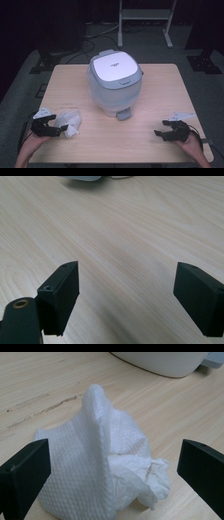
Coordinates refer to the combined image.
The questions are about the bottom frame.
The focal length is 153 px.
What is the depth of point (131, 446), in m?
0.151
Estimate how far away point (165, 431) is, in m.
0.195
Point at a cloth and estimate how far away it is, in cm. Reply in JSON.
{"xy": [92, 467], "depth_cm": 12.4}
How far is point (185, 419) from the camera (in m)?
0.210
